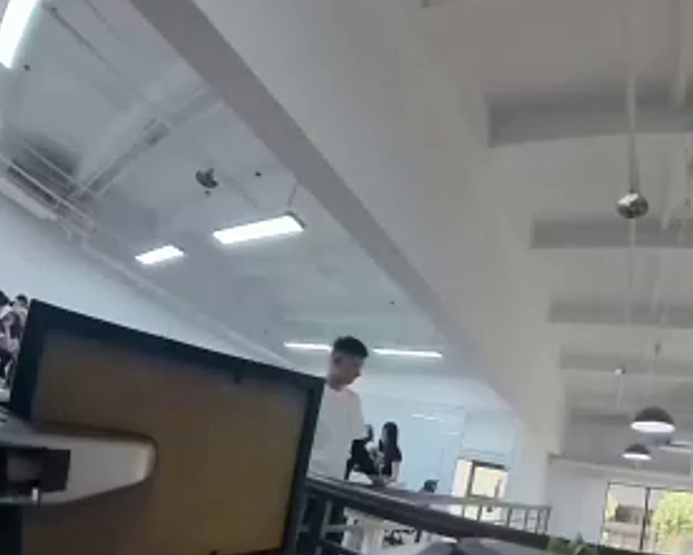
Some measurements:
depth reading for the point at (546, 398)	4.4 metres
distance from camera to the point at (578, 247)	3.2 metres
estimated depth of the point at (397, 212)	1.9 metres
